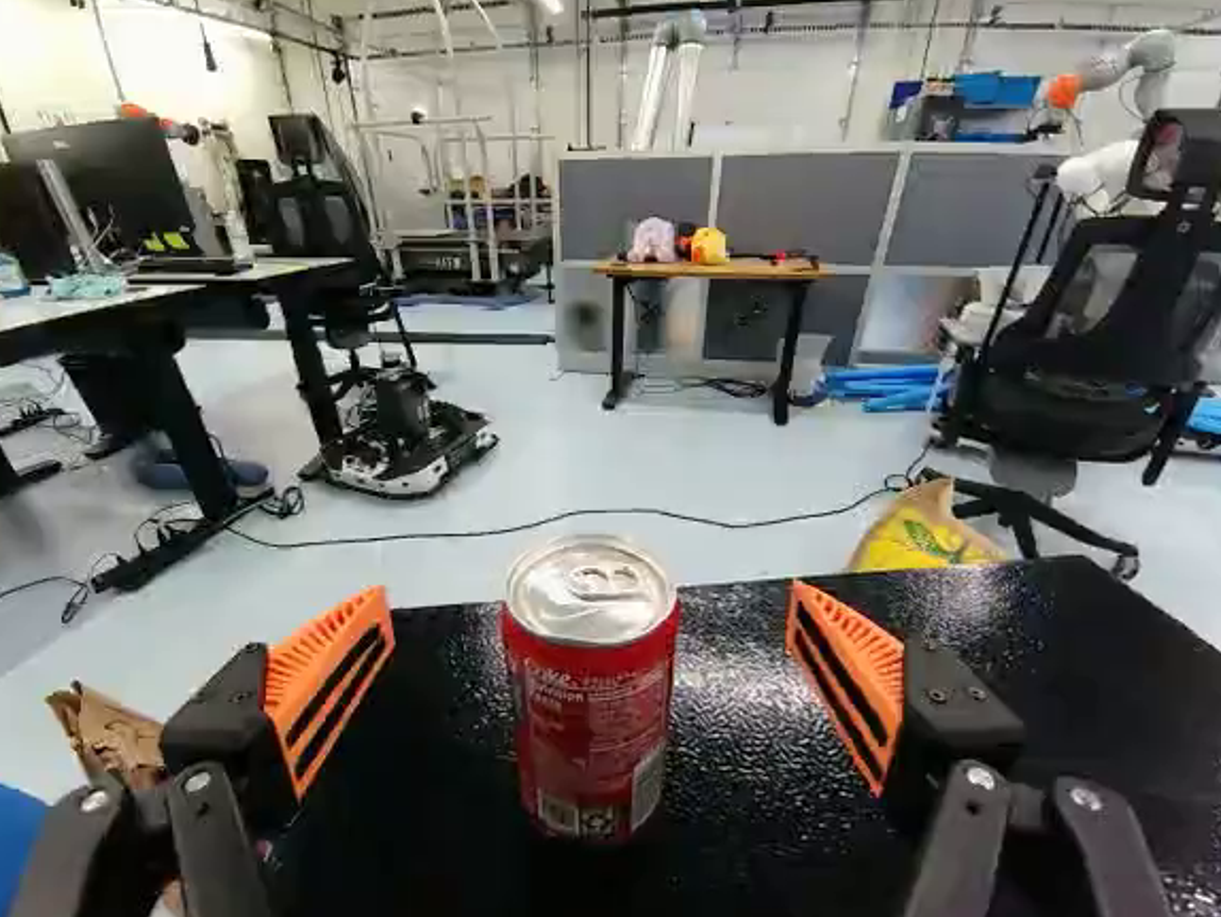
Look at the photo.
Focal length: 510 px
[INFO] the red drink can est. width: 5.0 centimetres
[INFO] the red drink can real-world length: 11.1 centimetres
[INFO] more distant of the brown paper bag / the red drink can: the brown paper bag
